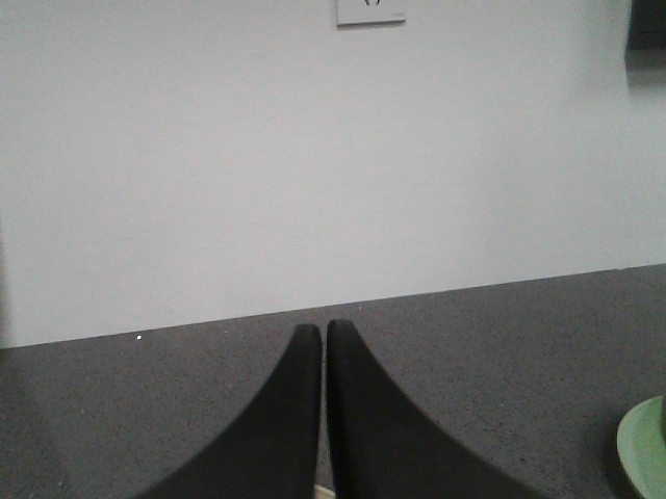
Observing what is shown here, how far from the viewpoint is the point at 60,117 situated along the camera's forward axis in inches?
23.50

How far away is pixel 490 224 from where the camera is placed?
2.370 ft

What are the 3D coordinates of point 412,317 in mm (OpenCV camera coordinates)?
(118, 113, 670)

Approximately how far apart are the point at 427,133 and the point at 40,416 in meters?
0.54

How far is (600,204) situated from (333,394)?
0.76m

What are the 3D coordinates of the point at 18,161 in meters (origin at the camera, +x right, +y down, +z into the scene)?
(-0.353, -0.081, 0.603)

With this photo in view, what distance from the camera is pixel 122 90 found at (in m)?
0.60

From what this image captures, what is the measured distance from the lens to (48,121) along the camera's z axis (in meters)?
0.60

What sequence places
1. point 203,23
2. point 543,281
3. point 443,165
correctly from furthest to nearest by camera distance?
point 543,281
point 443,165
point 203,23

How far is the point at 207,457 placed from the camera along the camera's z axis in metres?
0.07

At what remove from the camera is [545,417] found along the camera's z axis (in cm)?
48.0

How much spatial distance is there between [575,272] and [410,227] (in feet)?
0.89

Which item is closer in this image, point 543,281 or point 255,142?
point 255,142

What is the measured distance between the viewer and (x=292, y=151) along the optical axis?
64.8 centimetres

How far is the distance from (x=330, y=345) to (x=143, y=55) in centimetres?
57.6

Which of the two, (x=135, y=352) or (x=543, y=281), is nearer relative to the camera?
(x=135, y=352)

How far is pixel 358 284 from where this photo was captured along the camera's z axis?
720mm

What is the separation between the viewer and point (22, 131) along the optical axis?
23.40 inches

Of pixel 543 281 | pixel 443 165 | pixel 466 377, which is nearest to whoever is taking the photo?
pixel 466 377

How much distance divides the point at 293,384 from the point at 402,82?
1.982 feet

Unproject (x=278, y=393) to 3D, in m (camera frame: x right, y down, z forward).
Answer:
(-0.007, 0.026, 0.083)

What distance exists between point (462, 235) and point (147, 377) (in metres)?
0.45

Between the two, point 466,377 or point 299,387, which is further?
point 466,377
